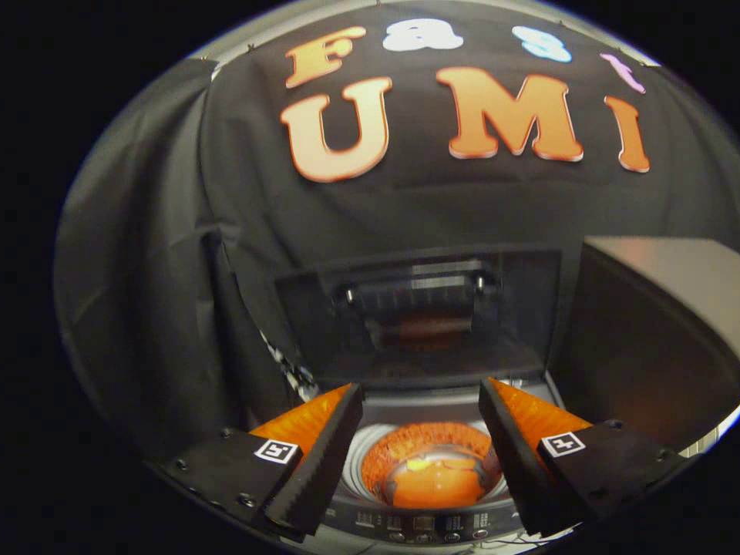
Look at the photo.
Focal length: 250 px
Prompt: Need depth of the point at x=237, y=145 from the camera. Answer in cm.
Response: It's 63.5 centimetres away.

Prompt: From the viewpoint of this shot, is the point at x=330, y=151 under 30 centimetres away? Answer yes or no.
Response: No.

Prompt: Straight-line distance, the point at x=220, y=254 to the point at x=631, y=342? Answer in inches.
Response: roughly 35.9 inches

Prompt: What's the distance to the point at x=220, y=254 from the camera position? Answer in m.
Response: Roughly 0.677 metres from the viewpoint.

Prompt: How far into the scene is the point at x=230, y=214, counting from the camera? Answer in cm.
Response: That's 67.7 centimetres.

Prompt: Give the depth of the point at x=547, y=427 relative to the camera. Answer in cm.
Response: Its depth is about 6.9 centimetres.

